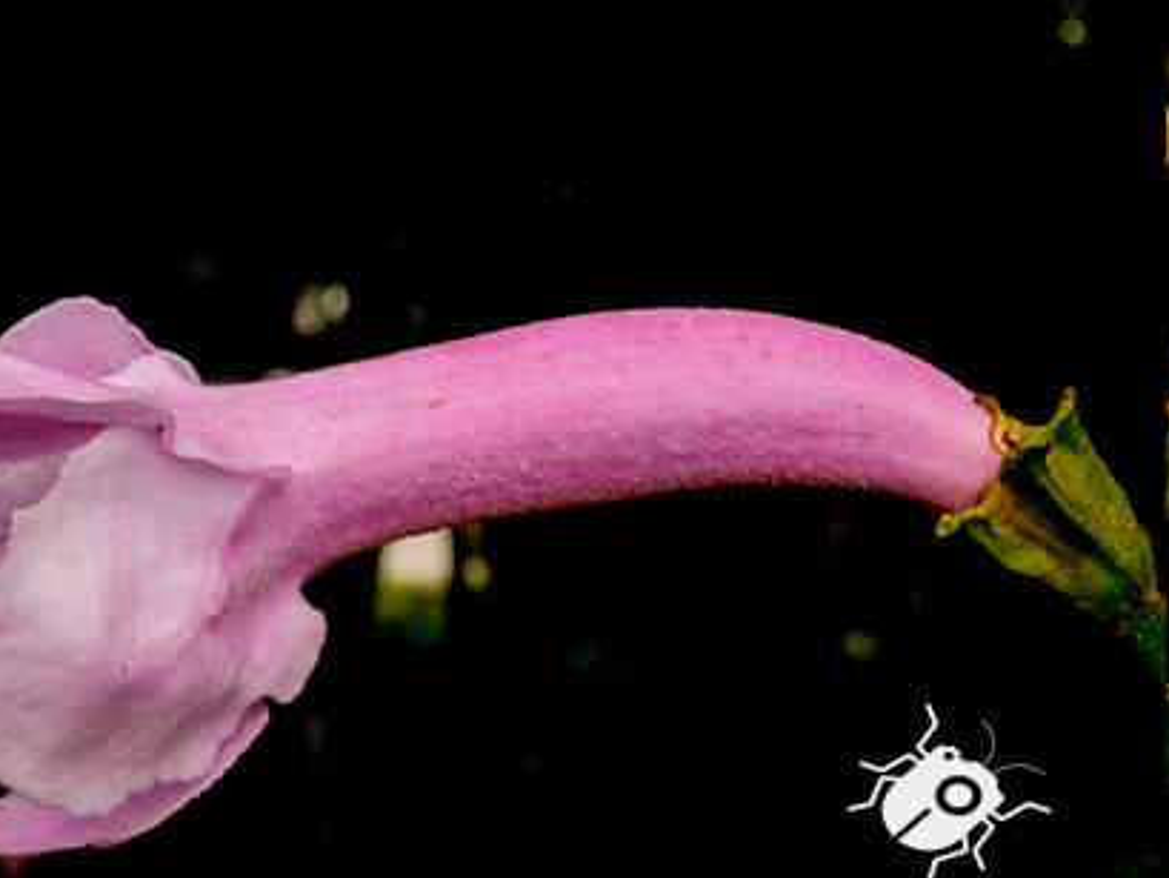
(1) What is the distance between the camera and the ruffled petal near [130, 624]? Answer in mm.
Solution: I'd estimate 103 millimeters.
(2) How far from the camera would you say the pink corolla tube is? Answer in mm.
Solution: Roughly 109 millimeters from the viewpoint.
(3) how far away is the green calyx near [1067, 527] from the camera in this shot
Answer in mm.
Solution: Depth: 112 millimeters.
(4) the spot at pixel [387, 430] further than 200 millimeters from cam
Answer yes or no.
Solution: no
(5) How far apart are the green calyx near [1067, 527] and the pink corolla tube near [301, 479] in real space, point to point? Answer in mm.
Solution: It's about 38 millimeters.
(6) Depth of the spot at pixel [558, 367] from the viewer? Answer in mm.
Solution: The camera is 110 millimeters from the spot at pixel [558, 367].
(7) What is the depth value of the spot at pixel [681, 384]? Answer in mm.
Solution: Looks like 110 millimeters.
